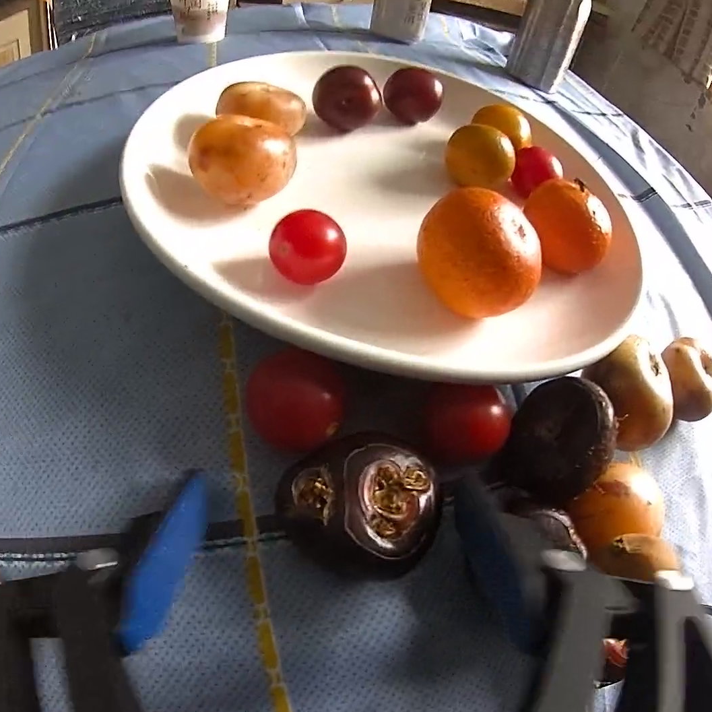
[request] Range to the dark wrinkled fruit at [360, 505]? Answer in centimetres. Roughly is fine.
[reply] 10 cm
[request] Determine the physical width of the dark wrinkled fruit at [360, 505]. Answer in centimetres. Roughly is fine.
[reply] 4 cm
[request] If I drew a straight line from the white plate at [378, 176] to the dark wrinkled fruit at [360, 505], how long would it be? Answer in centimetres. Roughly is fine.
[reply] 16 cm
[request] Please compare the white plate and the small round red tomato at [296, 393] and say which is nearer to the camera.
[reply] the small round red tomato
